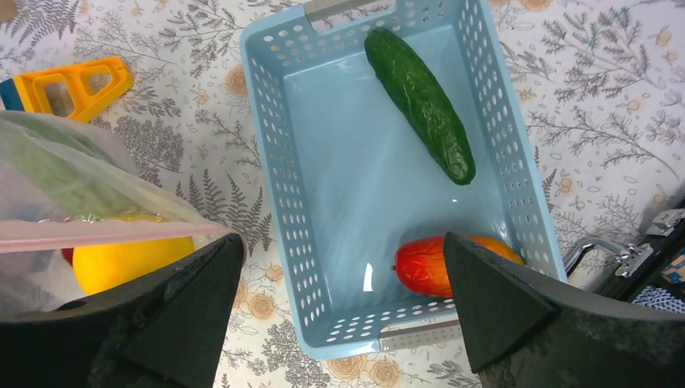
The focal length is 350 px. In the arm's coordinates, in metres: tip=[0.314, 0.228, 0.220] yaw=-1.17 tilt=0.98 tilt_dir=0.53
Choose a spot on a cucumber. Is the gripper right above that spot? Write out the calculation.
Cucumber: at (417, 94)
Going straight down, the gripper lands at: (386, 233)
Offset right in the picture ≈ 0.034 m
Offset up in the picture ≈ 0.127 m
Picture right, in the arm's axes = (cos(yaw), sin(yaw)) = (cos(-1.17), sin(-1.17)) = (0.390, -0.921)
Picture up, in the arm's axes = (-sin(yaw), cos(yaw)) = (0.921, 0.390)
Move = offset right × picture right + offset up × picture up = 0.034 × (0.390, -0.921) + 0.127 × (0.921, 0.390) = (0.130, 0.018) m
Goal = tip + move = (0.314, 0.228) + (0.130, 0.018) = (0.444, 0.246) m
Length of the move = √(0.130² + 0.018²) = 0.131 m
Lined up (within 0.02 m)? 0.131 ≥ 0.02, so no
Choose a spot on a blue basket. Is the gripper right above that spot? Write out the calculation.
Blue basket: at (364, 196)
Going straight down, the gripper lands at: (386, 233)
Offset right in the picture ≈ -0.022 m
Offset up in the picture ≈ 0.039 m
Picture right, in the arm's axes = (cos(yaw), sin(yaw)) = (cos(-1.17), sin(-1.17)) = (0.390, -0.921)
Picture up, in the arm's axes = (-sin(yaw), cos(yaw)) = (0.921, 0.390)
Move = offset right × picture right + offset up × picture up = -0.022 × (0.390, -0.921) + 0.039 × (0.921, 0.390) = (0.027, 0.035) m
Goal = tip + move = (0.314, 0.228) + (0.027, 0.035) = (0.341, 0.263) m
Length of the move = √(0.027² + 0.035²) = 0.044 m
Lined up (within 0.02 m)? 0.044 ≥ 0.02, so no
